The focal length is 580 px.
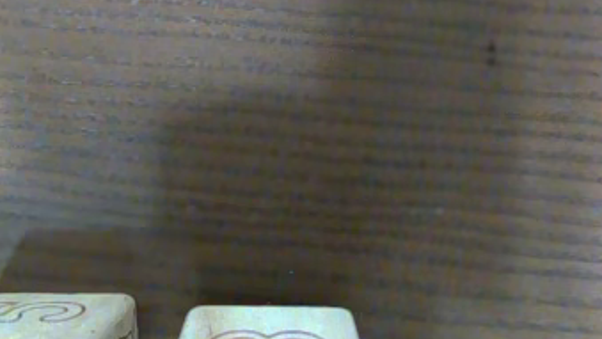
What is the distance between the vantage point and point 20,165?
0.357 ft

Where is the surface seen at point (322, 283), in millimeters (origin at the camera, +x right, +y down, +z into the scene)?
(4, 22, 112)

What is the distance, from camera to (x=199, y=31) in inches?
4.32

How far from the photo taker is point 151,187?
0.110 meters

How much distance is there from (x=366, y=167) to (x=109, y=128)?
0.165ft

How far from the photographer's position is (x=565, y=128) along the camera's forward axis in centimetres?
11.3

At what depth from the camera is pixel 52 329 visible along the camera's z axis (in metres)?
0.087

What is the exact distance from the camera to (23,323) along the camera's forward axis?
89mm

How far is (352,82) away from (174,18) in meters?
0.036

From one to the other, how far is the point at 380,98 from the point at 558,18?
0.120ft

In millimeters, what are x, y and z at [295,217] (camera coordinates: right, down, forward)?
(-1, 9, 112)

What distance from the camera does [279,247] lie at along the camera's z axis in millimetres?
112

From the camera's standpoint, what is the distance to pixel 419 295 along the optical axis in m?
0.113

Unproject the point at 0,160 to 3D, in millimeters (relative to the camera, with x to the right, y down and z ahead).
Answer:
(-59, -2, 109)

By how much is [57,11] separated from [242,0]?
0.036 meters

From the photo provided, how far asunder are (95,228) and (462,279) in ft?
0.236

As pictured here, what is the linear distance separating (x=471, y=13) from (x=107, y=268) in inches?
3.36

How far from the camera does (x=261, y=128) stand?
11.1 cm
